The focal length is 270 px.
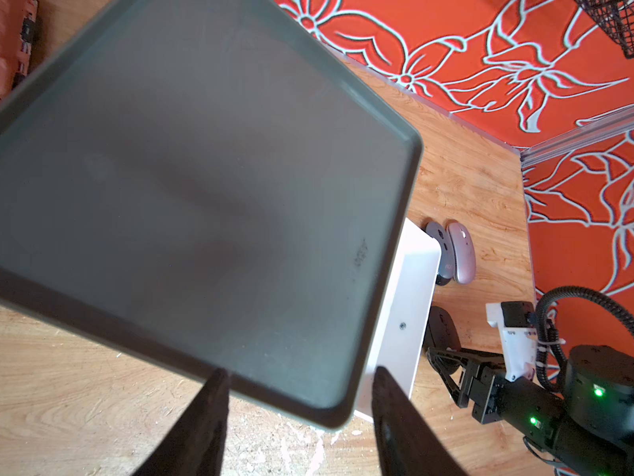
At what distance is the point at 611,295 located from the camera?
0.610m

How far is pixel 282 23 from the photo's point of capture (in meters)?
0.168

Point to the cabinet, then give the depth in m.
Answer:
[163, 185], 0.125 m

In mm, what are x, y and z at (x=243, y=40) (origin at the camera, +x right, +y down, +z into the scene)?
(-45, -113, 157)

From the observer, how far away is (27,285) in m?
0.095

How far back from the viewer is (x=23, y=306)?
9.1 centimetres

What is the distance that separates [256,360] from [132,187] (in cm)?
9.8

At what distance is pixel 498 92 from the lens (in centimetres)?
58.7

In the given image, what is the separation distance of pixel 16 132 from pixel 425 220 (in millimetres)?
537

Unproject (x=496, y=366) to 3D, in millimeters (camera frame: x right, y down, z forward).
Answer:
(223, 150, 352)

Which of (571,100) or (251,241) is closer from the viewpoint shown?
(251,241)

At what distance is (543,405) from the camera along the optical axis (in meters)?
0.305

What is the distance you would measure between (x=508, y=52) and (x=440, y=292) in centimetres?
42.9

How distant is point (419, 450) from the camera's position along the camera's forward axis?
0.215 feet

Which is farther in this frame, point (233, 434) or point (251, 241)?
point (233, 434)

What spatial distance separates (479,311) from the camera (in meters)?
0.553

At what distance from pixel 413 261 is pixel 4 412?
44.4 centimetres

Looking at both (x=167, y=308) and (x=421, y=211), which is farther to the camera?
(x=421, y=211)
